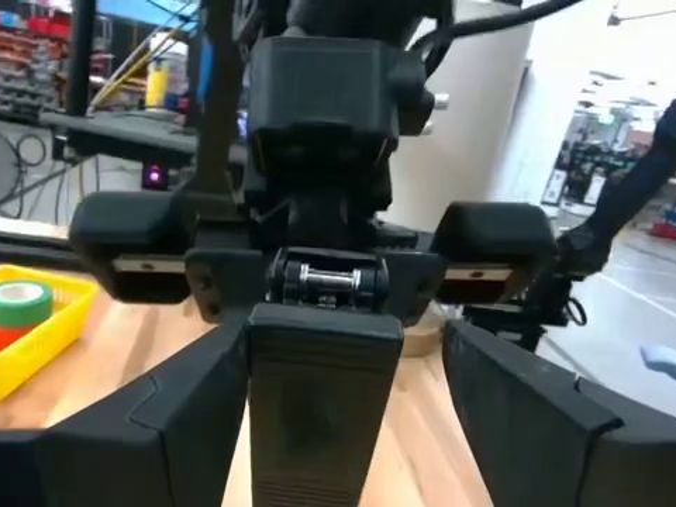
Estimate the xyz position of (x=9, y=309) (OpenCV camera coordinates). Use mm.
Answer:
(-318, 54, 417)

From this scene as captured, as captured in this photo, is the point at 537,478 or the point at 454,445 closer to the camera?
the point at 537,478

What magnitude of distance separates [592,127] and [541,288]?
3.86 meters

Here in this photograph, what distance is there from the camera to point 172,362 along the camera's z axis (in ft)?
0.26

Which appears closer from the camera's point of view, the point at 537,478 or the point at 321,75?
the point at 537,478

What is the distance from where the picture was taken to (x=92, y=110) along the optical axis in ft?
3.33

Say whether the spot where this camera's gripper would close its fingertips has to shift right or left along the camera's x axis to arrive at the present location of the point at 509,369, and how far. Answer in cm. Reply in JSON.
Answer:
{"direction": "right", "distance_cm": 2.7}

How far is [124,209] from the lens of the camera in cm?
16.3

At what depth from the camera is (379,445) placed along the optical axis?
0.43 m

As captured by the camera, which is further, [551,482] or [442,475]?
[442,475]

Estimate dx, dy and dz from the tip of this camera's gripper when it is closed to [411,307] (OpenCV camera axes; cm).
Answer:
(2.5, 0.0, 6.1)

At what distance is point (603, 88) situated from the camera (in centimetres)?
391.1

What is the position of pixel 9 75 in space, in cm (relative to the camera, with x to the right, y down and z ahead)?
(-239.6, -130.1, 314.4)

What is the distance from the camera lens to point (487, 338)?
0.10 metres

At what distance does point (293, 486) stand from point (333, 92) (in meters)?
0.12

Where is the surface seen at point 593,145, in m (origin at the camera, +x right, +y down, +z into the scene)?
(2.152, -0.911, 3.994)

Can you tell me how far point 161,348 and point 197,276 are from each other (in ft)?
1.23

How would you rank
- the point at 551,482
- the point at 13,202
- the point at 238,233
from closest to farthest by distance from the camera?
the point at 551,482
the point at 238,233
the point at 13,202

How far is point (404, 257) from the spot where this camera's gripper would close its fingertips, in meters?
0.06

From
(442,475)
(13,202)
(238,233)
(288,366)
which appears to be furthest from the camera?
(13,202)

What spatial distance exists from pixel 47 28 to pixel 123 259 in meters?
3.95

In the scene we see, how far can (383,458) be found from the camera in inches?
16.35

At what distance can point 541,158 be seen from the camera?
3.73 metres

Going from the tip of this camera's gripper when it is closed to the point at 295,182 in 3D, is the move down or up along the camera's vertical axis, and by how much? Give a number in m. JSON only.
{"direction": "up", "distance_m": 0.047}

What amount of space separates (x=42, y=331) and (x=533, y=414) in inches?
17.47

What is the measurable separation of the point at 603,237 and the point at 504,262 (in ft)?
2.06

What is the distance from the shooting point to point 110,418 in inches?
2.33
